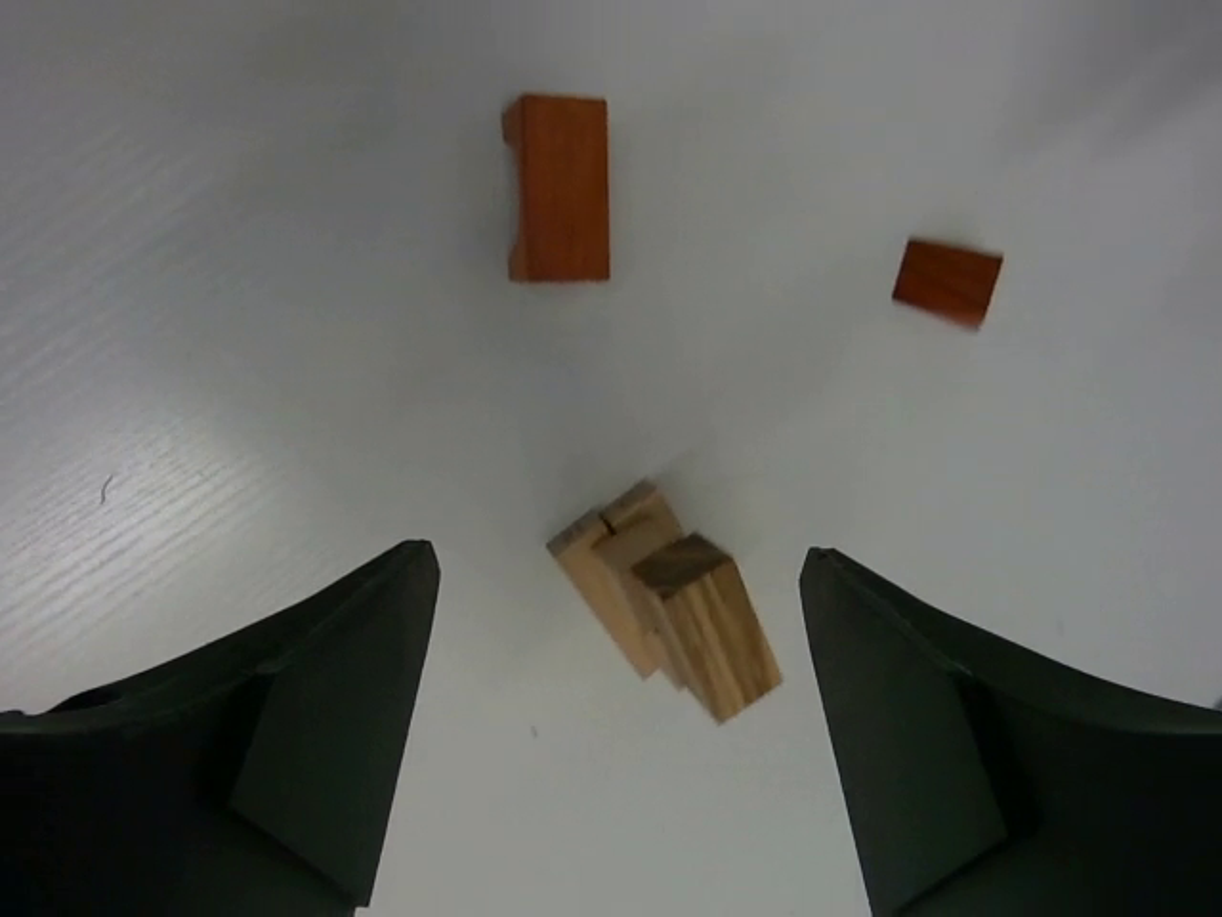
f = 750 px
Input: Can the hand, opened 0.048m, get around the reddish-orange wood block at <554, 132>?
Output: Yep
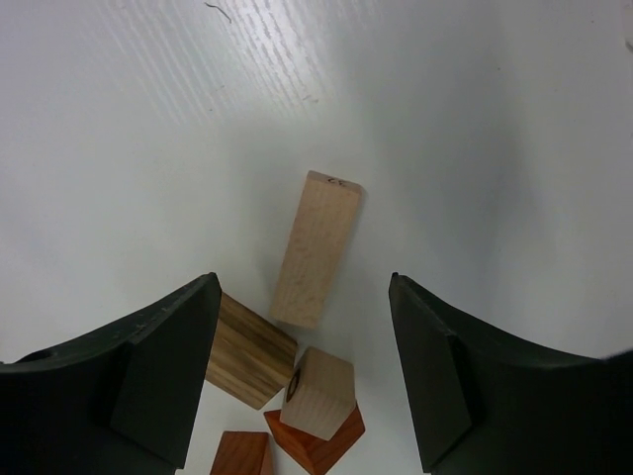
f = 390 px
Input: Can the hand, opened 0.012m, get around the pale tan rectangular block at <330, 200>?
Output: Nope
